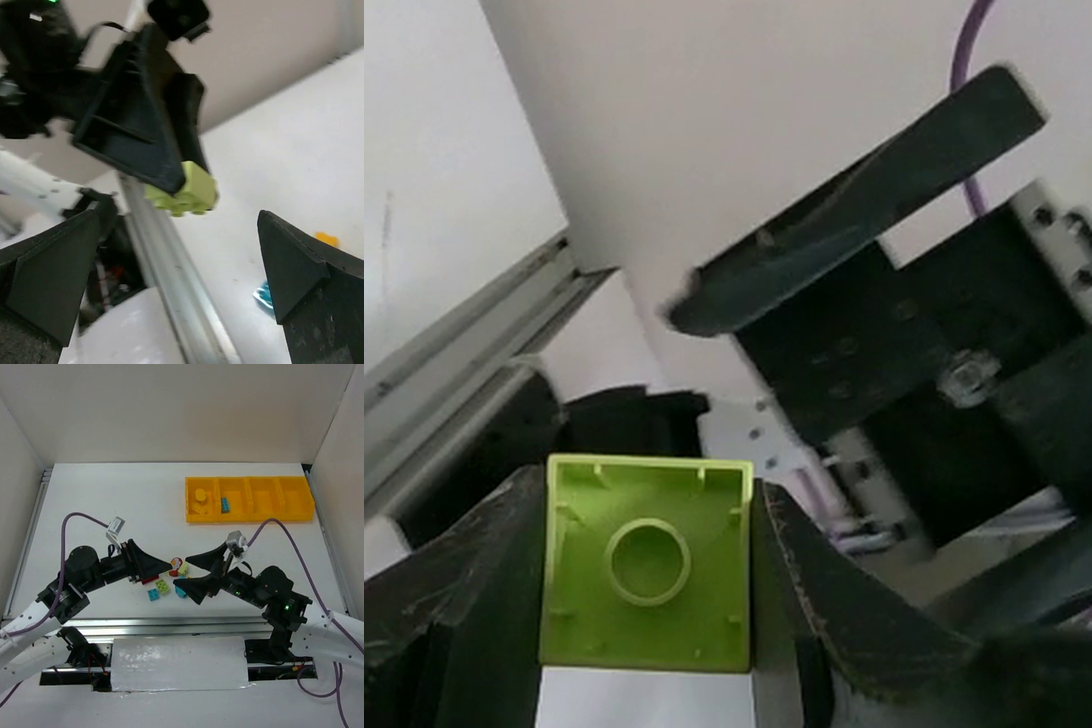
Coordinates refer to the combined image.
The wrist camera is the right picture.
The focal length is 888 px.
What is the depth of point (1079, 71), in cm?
63.0
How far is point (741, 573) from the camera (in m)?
0.132
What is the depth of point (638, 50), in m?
0.723
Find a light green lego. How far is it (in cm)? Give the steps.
Location: (649, 562)
Edges: (643, 668), (650, 459)
Span in pixels = √((650 - 643)² + (668 - 459)²) = 209 px
Actual span ≈ 3.1 cm
Distance from the camera = focal length × actual span / span in pixels = 888 × 3.1 / 209 = 13.2 cm
